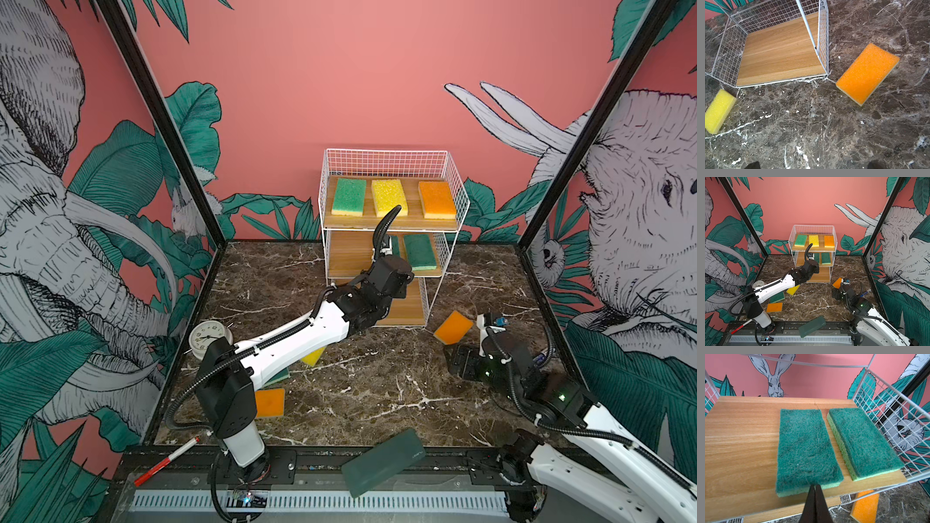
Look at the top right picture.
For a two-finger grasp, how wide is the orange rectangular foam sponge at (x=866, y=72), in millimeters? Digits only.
70
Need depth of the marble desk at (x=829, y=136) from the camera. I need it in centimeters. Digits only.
27.6
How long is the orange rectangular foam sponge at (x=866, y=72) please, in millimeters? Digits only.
118
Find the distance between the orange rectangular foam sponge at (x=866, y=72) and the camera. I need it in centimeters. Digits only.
27.1
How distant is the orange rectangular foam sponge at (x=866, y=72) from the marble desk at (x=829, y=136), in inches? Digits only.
5.9
